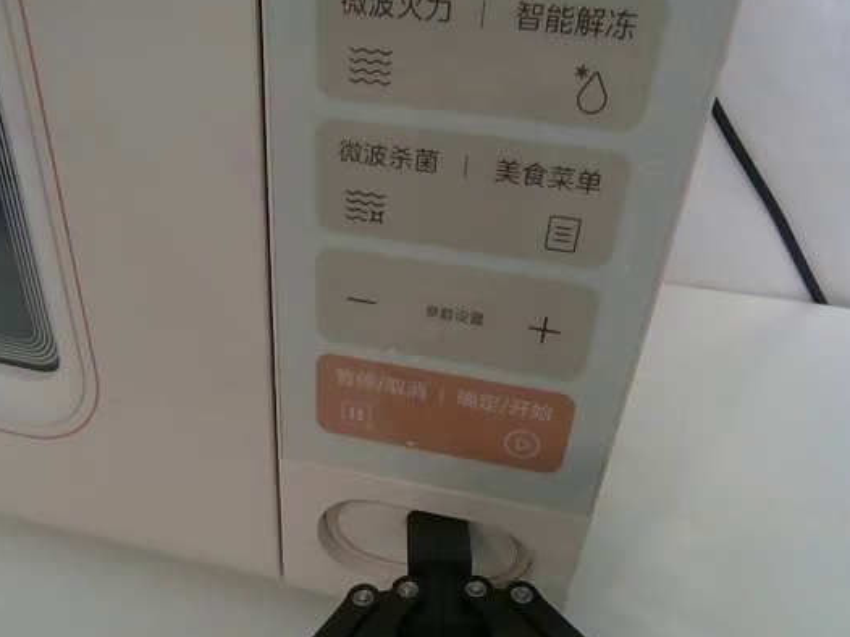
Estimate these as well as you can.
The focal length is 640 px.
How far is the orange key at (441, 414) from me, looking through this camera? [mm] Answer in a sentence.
From the viewpoint of this photo, the orange key at (441, 414) is 145 mm away.
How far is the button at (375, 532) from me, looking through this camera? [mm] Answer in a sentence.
From the viewpoint of this photo, the button at (375, 532) is 171 mm away.
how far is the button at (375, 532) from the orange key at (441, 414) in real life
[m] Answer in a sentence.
The real-world distance between the orange key at (441, 414) and the button at (375, 532) is approximately 0.047 m.
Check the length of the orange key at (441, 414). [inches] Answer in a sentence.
In the real world, the longest dimension of the orange key at (441, 414) is about 2.3 in.
